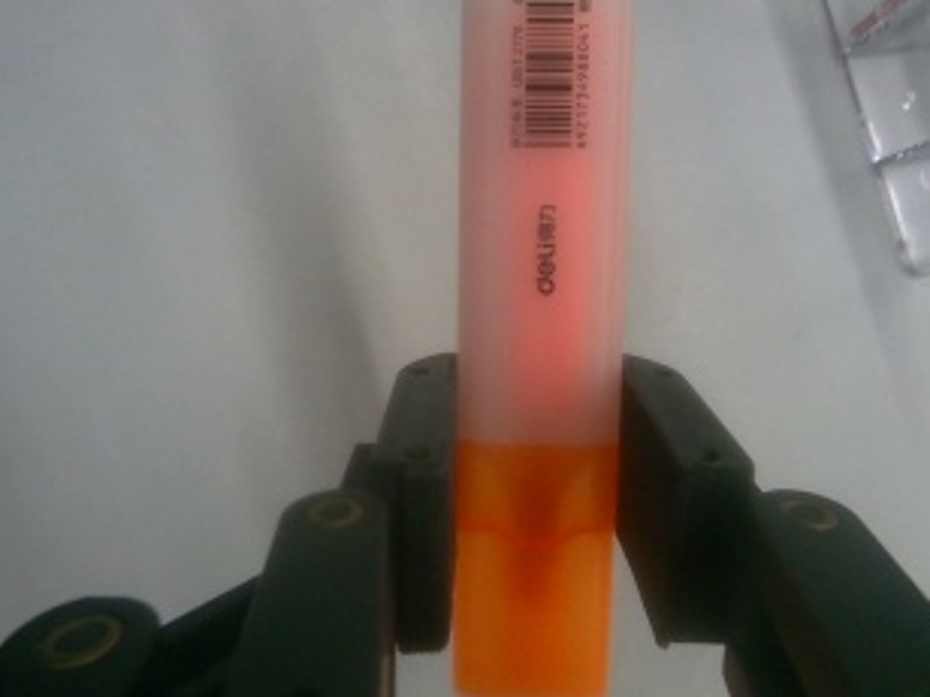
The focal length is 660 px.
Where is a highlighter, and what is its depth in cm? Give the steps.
Pixel: (545, 49)
Opposite edges: (460, 350), (620, 353)
Apparent size = √((620 - 460)² + (353 - 350)²) = 160 px
Real size ≈ 2.0 cm
Distance from the camera = focal length · real size / apparent size = 660 · 2.0 / 160 = 8.2 cm
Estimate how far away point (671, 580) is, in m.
0.070
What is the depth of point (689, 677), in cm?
18.0
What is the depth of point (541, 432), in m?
0.079
